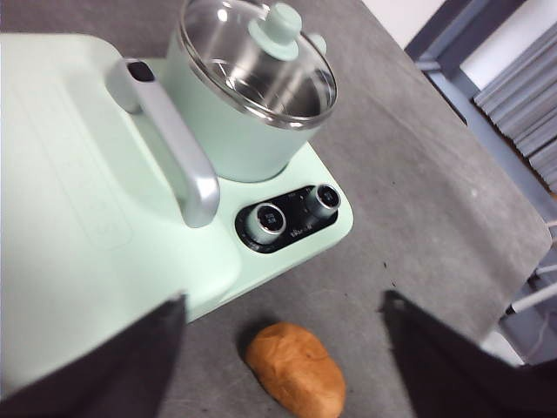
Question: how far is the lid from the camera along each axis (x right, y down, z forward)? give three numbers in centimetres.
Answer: -3.1, -13.8, 35.0

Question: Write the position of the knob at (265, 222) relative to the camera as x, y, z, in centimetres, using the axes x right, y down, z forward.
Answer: -1.7, 1.2, 34.5

